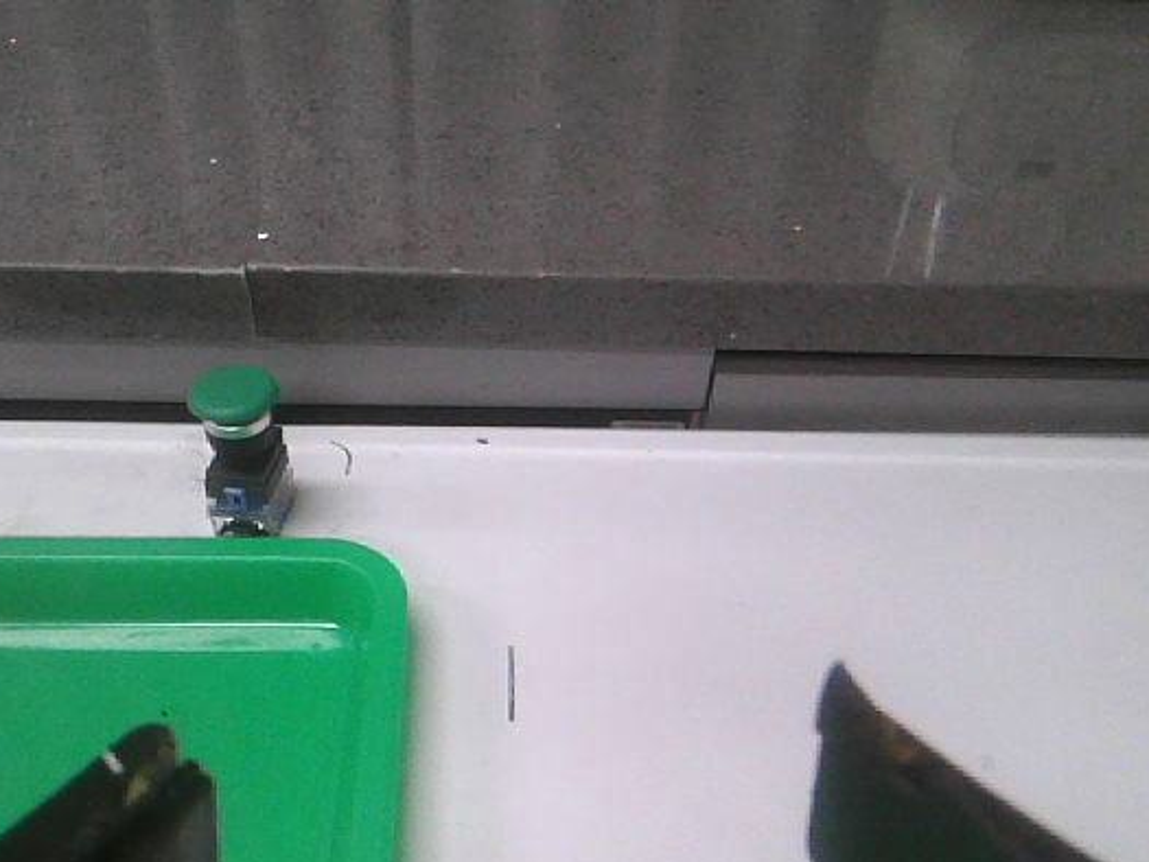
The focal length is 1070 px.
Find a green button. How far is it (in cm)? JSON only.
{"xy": [230, 394], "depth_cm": 46.0}
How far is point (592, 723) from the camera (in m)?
0.427
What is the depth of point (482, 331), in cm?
52.0
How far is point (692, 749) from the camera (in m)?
0.420
